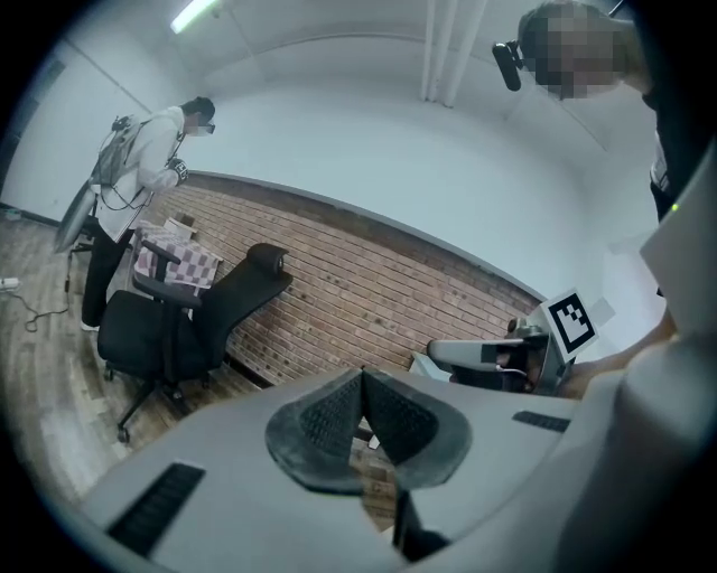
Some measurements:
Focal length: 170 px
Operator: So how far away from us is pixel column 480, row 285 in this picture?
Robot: 99.5 centimeters.
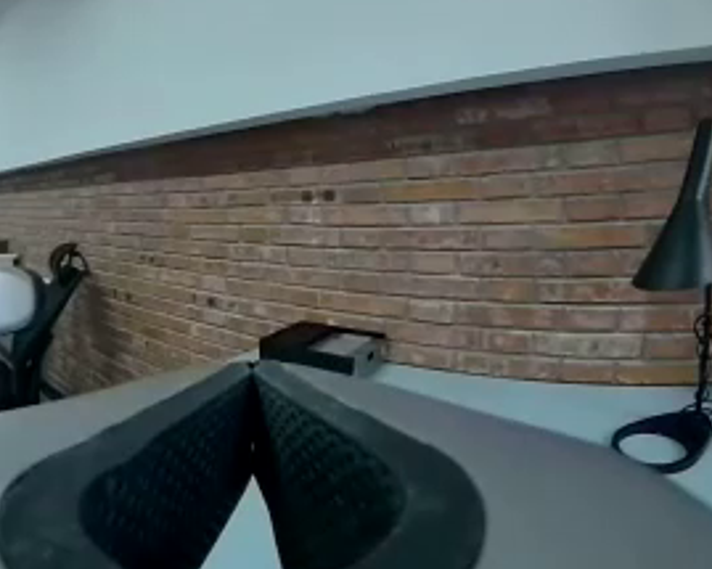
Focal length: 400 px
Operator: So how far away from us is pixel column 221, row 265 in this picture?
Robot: 130.1 centimeters.
